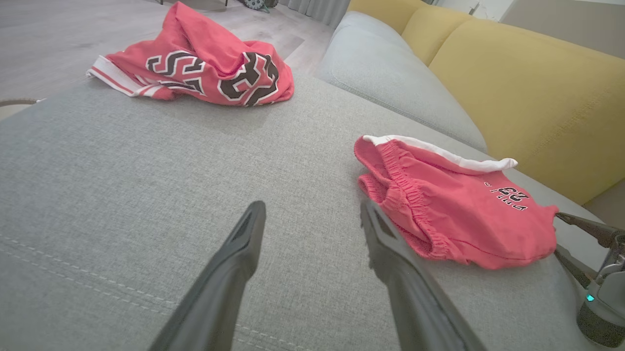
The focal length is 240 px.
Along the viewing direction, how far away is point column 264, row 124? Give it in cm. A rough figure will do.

28 centimetres from the camera.

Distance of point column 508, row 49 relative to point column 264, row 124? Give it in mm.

Roughly 1067 millimetres in a straight line.

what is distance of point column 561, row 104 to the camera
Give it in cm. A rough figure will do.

60 centimetres or so.

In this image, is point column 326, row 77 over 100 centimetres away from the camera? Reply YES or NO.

NO

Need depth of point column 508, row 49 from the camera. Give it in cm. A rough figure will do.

That's 88 centimetres.

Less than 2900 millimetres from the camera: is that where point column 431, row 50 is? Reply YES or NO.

YES

